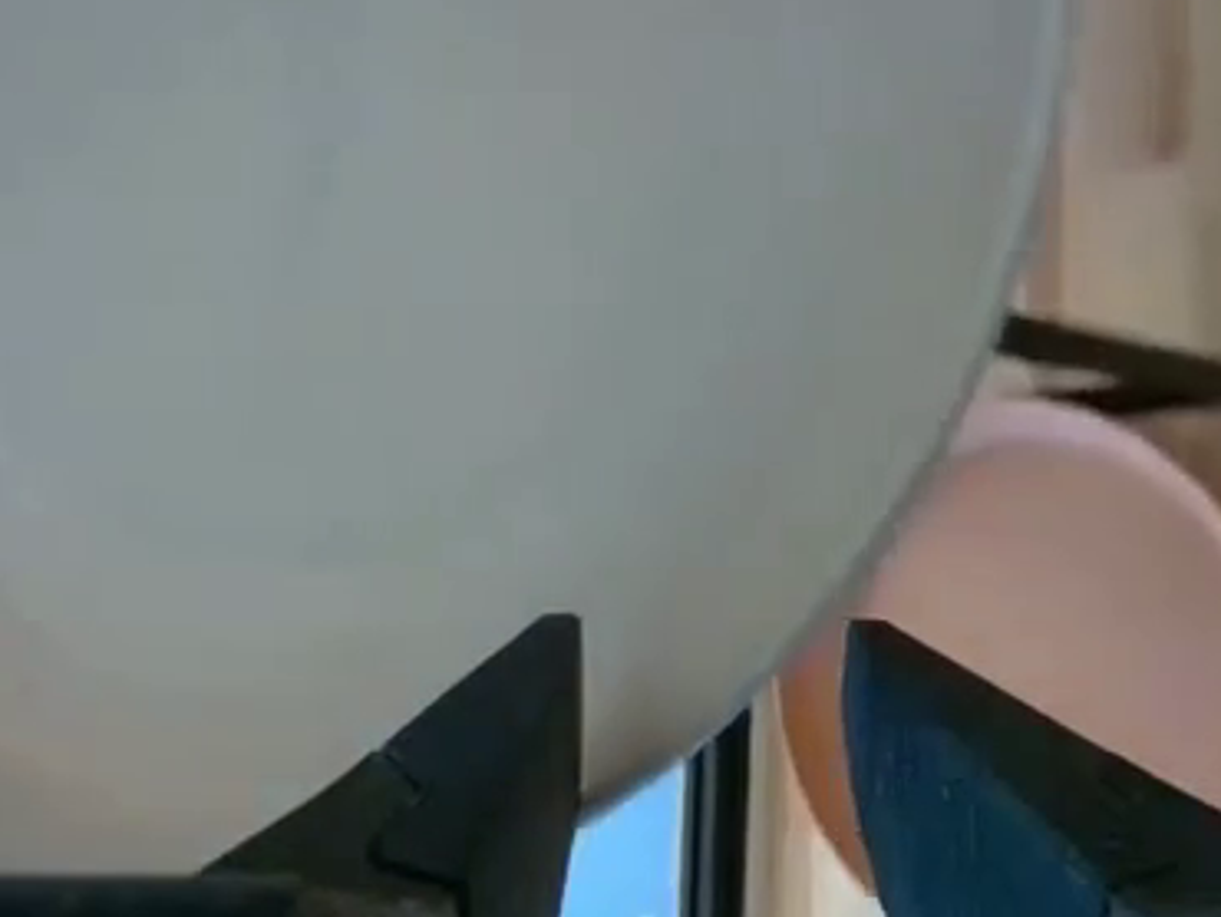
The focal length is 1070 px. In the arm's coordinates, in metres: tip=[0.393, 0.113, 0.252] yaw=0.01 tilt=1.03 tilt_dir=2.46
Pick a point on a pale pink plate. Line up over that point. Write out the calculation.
Pale pink plate: at (1067, 572)
Spot straight below the gripper: (734, 670)
Gap right in the image ≈ -0.110 m, ignoring height (the point only appears right of the landing spot because of the viewpoint)
Gap up in the image ≈ 0.047 m
Image right, in the arm's axes = (cos(yaw), sin(yaw)) = (cos(0.01), sin(0.01)) = (1.000, 0.010)
Image up, in the arm's axes = (-sin(yaw), cos(yaw)) = (-0.010, 1.000)
Move = gap right × image right + gap up × image up = -0.110 × (1.000, 0.010) + 0.047 × (-0.010, 1.000) = (-0.110, 0.046) m
New position = tip + move = (0.393, 0.113) + (-0.110, 0.046) = (0.283, 0.159) m
Length of the move = √((-0.110)² + 0.046²) = 0.119 m
Lined up before moving (within 0.02 m)? 0.119 ≥ 0.02, so no
